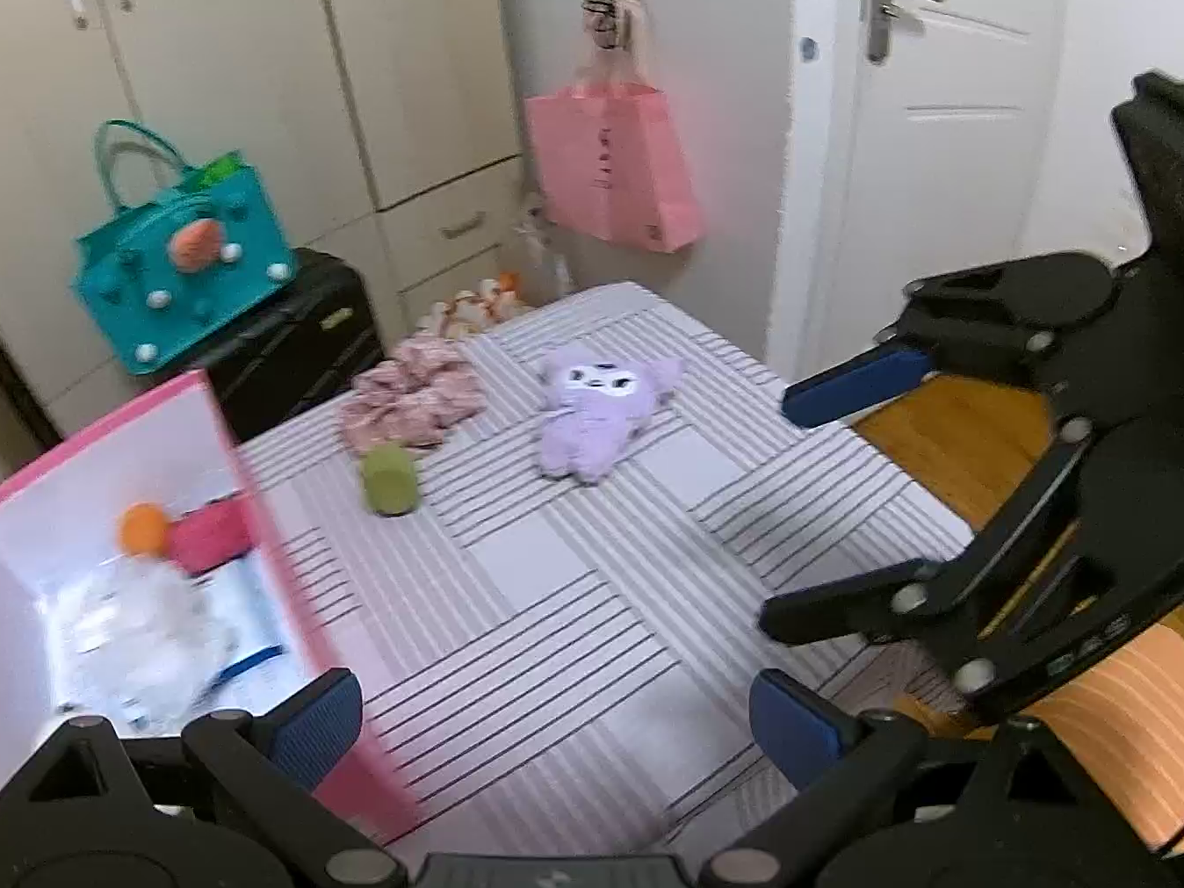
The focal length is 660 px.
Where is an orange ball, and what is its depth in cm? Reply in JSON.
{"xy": [144, 530], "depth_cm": 36.5}
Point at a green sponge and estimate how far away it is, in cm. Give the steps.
Pixel: (388, 471)
Opposite edges: (383, 443), (395, 514)
Apparent span = √((395 − 383)² + (514 − 443)²) = 72 px
Real span ≈ 4.6 cm
Depth = focal length × real span ÷ apparent span = 660 × 4.6 ÷ 72 = 42.2 cm
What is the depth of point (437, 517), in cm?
41.3
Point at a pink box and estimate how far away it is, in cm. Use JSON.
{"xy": [46, 526], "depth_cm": 35.1}
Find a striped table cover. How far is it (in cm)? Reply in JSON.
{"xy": [553, 649], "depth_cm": 34.5}
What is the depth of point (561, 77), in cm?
98.8
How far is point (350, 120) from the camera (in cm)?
94.2
